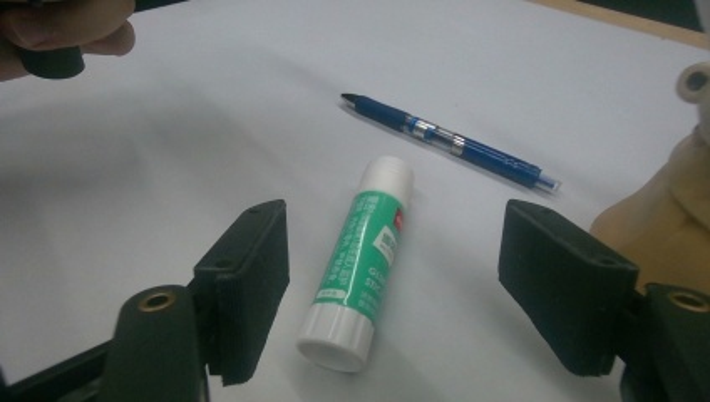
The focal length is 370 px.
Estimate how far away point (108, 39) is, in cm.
18.5
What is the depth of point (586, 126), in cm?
23.5
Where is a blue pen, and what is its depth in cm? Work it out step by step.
Location: (452, 143)
Edges: (342, 95), (556, 187)
Size in pixels = sqrt((556 - 342)^2 + (187 - 95)^2) = 233 px
Actual size: about 14.5 cm
Depth = focal length * actual size / size in pixels = 370 * 14.5 / 233 = 23.0 cm
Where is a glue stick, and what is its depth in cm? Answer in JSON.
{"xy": [360, 260], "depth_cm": 14.0}
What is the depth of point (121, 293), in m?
0.159
